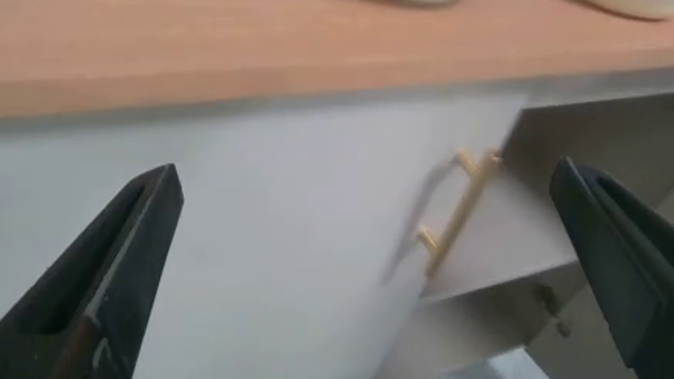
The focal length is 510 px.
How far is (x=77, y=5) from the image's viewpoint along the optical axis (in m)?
0.203

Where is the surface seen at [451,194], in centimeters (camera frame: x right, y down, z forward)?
(8.8, 0.4, 39.0)

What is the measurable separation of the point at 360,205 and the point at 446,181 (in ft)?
0.238

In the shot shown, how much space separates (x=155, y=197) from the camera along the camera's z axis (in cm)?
11.2

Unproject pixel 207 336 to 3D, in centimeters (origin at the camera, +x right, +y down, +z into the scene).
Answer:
(-10.2, 11.6, 39.1)

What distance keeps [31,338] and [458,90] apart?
25.9cm

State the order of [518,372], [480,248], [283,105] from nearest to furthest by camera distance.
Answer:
1. [283,105]
2. [480,248]
3. [518,372]

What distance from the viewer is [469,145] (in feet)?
1.129

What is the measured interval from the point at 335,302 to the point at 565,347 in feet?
1.811

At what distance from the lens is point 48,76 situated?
170 mm

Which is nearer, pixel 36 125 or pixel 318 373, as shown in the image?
pixel 36 125

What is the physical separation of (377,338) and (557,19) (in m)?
0.375

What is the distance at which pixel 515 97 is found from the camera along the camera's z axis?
0.327 m

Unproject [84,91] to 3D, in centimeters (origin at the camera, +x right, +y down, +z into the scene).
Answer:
(-9.0, -3.5, 17.8)

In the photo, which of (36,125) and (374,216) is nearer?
(36,125)

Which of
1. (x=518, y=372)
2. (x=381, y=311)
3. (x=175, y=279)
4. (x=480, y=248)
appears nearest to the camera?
(x=175, y=279)

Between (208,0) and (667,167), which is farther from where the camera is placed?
(667,167)

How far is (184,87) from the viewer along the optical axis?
0.196m

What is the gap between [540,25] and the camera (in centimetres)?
31.8

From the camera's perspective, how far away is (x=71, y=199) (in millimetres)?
221

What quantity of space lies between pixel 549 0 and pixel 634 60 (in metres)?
0.073

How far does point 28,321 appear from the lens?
0.076 meters

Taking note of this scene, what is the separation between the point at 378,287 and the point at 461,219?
11.7 cm
